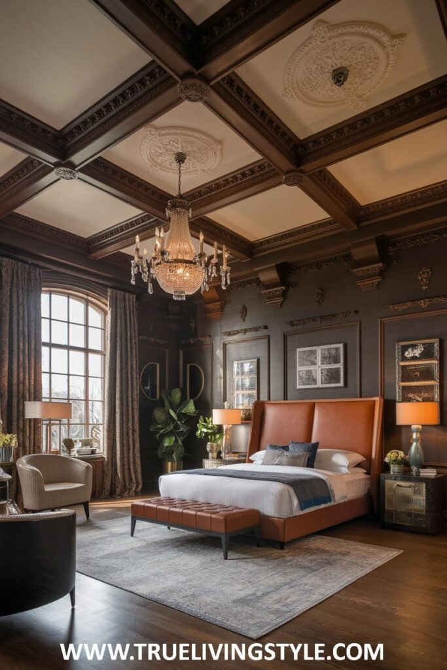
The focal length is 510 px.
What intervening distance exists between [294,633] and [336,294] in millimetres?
4884

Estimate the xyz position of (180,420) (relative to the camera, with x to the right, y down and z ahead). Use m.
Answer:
(-0.71, 1.40, 8.38)

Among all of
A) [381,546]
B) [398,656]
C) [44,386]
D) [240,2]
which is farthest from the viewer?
[44,386]

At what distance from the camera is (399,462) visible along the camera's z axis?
19.0 feet

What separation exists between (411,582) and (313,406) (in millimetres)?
3245

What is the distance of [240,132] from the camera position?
13.9 ft

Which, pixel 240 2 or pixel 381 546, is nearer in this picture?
pixel 240 2

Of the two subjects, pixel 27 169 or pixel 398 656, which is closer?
pixel 398 656

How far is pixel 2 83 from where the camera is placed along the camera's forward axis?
3873 millimetres

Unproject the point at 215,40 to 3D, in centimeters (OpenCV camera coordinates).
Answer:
(-5, -194, 337)

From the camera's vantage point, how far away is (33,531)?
9.95 ft

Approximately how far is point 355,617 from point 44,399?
5.32 metres

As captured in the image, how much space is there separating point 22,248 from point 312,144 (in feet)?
12.9

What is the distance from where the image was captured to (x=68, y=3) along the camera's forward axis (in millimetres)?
3143

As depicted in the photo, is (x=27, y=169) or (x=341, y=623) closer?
(x=341, y=623)

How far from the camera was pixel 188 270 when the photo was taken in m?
4.71

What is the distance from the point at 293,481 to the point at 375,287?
9.82 feet

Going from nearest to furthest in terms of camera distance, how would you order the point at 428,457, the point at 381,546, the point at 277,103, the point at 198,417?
1. the point at 277,103
2. the point at 381,546
3. the point at 428,457
4. the point at 198,417

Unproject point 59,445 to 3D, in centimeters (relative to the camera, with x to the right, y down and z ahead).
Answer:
(-235, 160, 735)

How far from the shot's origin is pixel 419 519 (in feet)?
17.9

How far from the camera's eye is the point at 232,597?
3.48 meters

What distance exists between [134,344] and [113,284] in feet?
3.30

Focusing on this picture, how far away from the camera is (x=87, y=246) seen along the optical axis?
7332 millimetres
